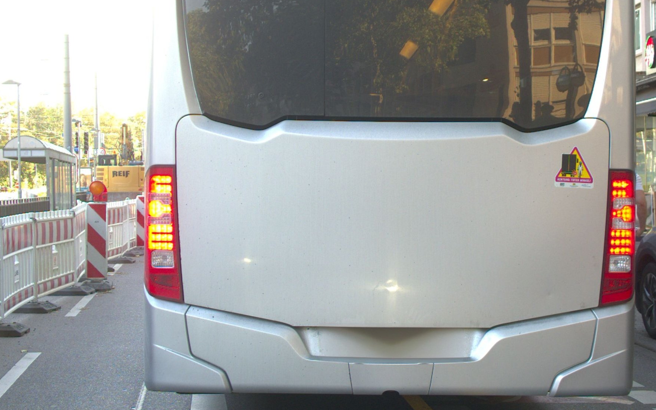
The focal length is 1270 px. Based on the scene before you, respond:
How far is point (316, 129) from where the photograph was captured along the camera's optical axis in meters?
6.34

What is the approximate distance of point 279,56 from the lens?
20.5ft

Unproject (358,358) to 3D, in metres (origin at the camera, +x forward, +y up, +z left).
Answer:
(6.29, -0.75, -0.15)

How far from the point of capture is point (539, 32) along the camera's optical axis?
20.5 ft

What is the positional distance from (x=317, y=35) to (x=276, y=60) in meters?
0.25

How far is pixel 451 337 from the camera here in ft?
20.7

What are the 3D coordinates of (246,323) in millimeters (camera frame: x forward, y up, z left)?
(6300, -582, 404)

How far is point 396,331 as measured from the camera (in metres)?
6.24

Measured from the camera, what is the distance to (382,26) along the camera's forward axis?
6274mm

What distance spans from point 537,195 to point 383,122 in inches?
33.1

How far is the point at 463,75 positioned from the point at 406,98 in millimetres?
304

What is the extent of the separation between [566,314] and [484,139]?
0.95 metres

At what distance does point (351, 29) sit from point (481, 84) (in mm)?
701

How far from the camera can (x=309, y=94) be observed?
6.27 m

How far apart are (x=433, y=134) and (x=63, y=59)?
54456 millimetres

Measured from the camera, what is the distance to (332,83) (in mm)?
6239

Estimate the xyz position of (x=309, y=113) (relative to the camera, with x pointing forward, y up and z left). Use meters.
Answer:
(6.30, 0.45, 0.09)

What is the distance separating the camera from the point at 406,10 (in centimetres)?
624
